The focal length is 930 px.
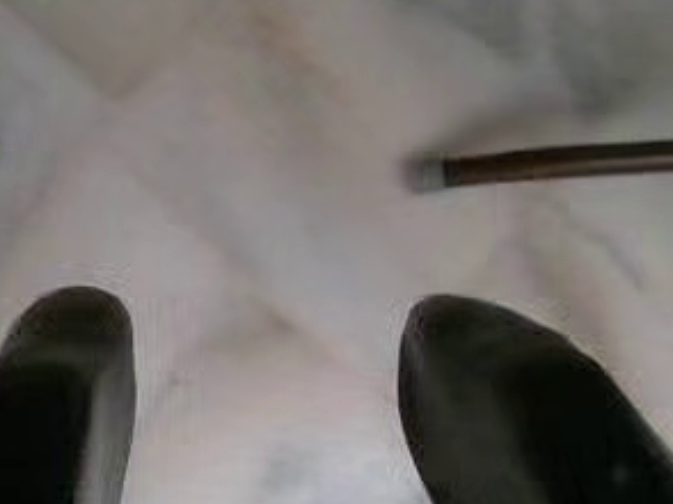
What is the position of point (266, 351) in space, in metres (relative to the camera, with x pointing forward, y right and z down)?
(0.659, -0.052, 0.072)

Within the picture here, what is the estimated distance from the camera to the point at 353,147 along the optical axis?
0.693 m

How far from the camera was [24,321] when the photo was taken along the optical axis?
0.085 metres

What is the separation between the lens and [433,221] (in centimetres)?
70.1

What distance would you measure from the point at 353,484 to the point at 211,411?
114mm

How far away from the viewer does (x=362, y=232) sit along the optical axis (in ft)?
2.252

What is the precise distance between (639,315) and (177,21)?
413 millimetres

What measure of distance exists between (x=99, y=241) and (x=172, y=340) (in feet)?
0.287

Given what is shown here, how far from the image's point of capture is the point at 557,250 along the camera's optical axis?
2.377 feet

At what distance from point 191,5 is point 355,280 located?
239 mm

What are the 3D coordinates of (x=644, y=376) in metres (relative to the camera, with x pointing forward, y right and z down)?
(0.728, 0.227, 0.094)

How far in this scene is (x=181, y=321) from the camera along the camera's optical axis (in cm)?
64.7

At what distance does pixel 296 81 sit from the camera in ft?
2.265

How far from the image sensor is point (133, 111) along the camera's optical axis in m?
0.657

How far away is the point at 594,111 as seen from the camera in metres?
0.767

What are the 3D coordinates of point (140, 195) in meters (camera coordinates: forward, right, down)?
(0.650, -0.142, -0.040)

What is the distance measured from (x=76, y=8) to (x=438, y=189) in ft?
0.984
